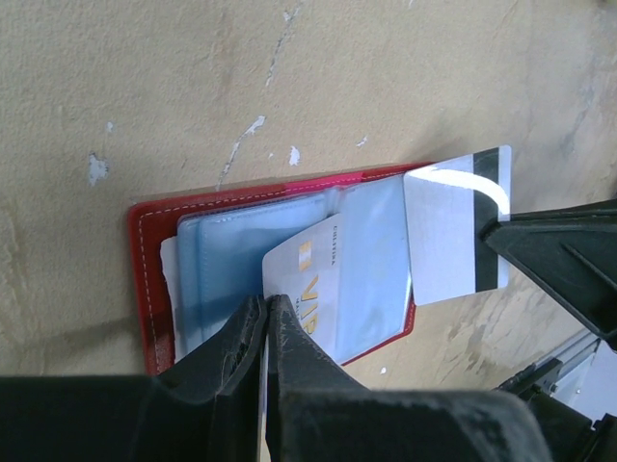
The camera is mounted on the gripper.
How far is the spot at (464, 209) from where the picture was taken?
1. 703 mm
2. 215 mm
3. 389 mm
2

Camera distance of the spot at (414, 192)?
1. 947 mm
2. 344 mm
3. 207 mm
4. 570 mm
3

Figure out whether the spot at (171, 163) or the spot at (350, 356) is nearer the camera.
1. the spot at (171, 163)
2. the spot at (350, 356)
1

